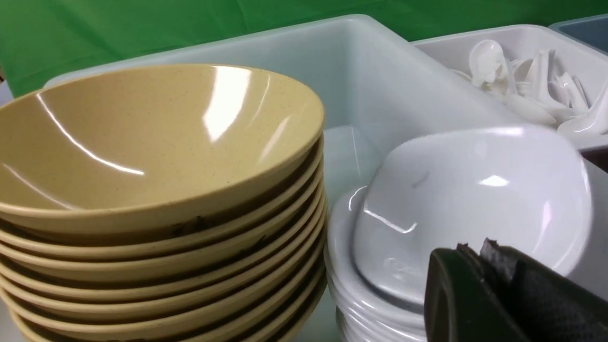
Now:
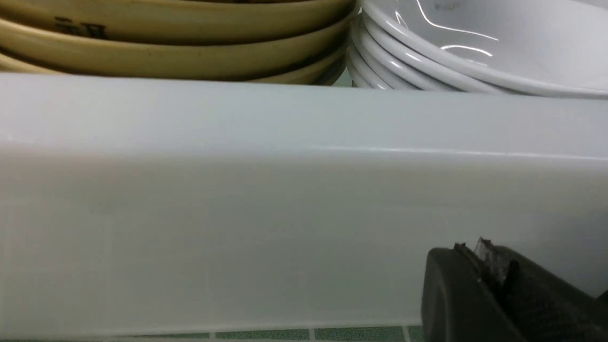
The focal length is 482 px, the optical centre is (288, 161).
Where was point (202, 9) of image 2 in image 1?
[207, 310]
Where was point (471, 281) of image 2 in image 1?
on the gripper
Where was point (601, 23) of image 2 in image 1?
[514, 199]
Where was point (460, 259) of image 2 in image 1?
on the gripper
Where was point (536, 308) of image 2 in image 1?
on the gripper
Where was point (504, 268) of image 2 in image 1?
on the gripper
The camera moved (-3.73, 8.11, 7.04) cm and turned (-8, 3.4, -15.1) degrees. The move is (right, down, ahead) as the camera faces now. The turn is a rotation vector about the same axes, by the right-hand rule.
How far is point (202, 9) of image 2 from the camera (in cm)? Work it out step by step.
Match in image 1: (207, 310)
Lens distortion: small
Without the rotation = (207, 310) rotated by (8, -3.4, 15.1) degrees = (153, 212)
Parallax in y = 212 - 9 = 203 px
Pixels from centre = 212 - 161 = 51 px
Depth = (focal length * move down - pixels from centre * move ahead) / parallax = (482 * 8.11 - 51 * 7.04) / 203 = (3909.02 - 359.04) / 203 = 3549.98 / 203 = 17.5 cm
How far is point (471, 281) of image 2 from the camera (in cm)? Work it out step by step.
Match in image 1: it moves with the camera, so can't triangulate
Depth ~ 9.8 cm
